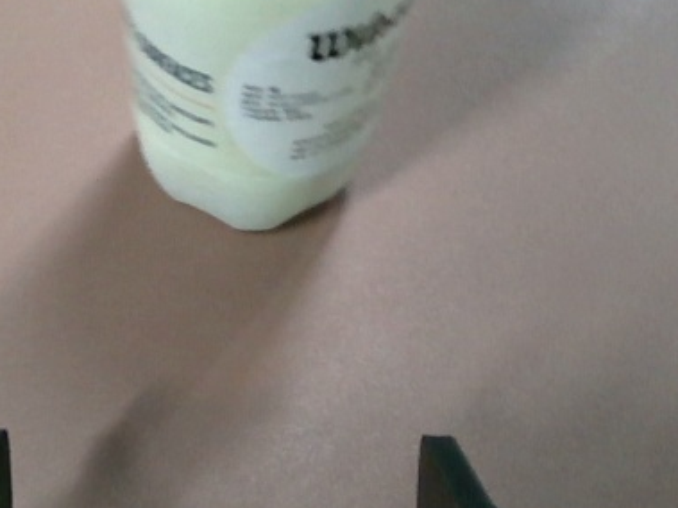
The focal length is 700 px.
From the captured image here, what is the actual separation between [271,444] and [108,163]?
10.4 centimetres

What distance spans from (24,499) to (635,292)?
18.9 centimetres

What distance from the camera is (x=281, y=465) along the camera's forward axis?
187 millimetres

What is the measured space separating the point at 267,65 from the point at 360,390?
0.321 ft

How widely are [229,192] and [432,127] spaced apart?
8.8cm

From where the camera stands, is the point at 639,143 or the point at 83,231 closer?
the point at 83,231

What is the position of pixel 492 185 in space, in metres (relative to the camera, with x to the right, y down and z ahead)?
(0.051, -0.024, 0.240)

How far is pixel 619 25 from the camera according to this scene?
0.946 ft

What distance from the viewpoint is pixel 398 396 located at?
0.660 ft

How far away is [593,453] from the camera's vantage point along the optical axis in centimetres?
20.3

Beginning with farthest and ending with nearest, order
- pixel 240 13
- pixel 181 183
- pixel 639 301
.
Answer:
pixel 639 301, pixel 181 183, pixel 240 13

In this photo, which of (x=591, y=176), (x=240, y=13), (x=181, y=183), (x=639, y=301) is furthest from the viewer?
(x=591, y=176)

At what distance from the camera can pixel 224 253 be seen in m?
0.213

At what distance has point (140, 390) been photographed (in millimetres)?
190

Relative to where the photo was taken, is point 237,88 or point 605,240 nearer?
point 237,88

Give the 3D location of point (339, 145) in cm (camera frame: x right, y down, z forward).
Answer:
(0.0, -2.9, 18.6)

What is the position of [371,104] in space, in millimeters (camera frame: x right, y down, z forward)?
(8, -39, 182)

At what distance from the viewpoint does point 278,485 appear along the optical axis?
0.185 meters

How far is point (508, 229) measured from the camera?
0.764 feet

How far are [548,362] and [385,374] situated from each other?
1.92 inches

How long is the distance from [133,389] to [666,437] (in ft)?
0.493

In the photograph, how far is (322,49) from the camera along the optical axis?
0.479 feet

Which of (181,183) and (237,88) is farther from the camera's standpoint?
(181,183)
